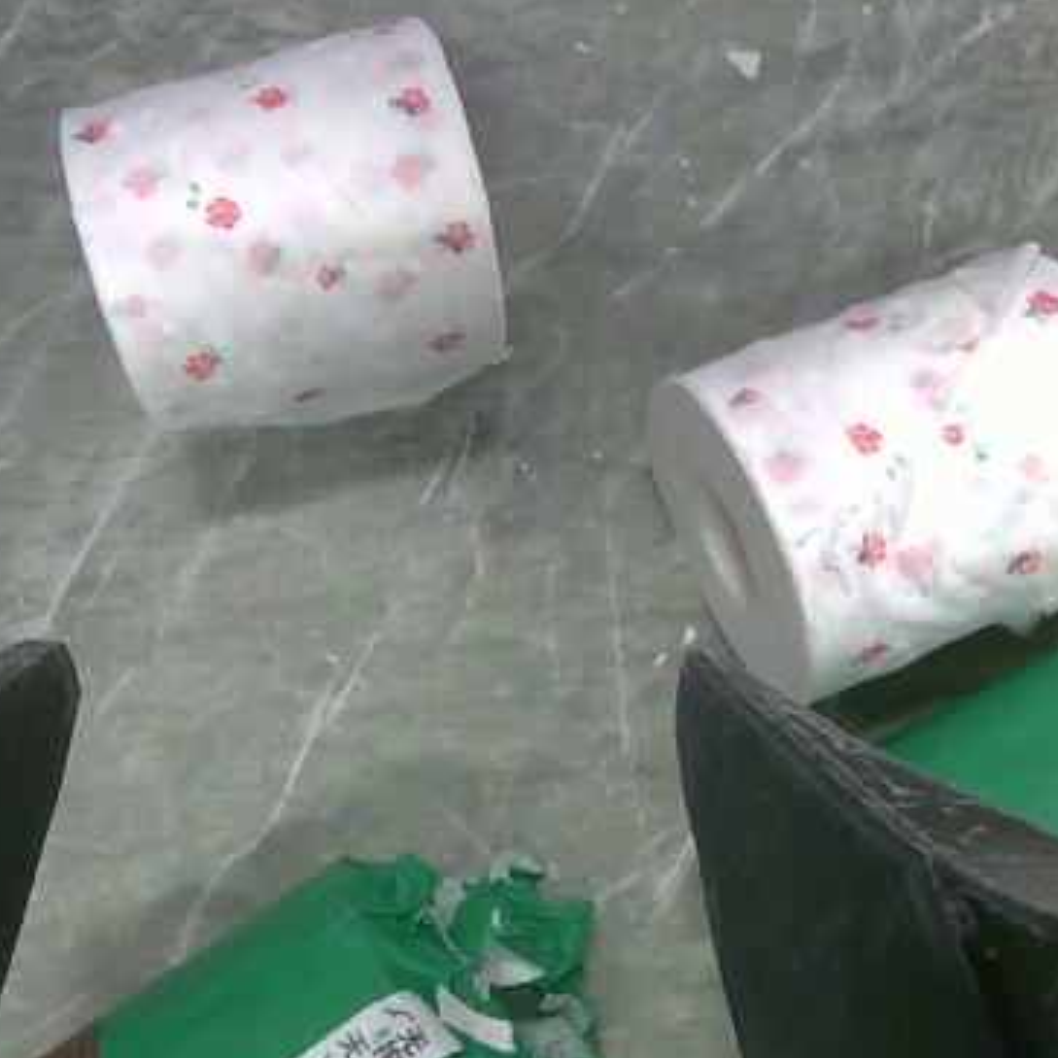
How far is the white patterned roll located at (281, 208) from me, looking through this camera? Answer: Maybe 12.6in.
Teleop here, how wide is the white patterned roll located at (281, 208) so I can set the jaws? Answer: About 4.4in.
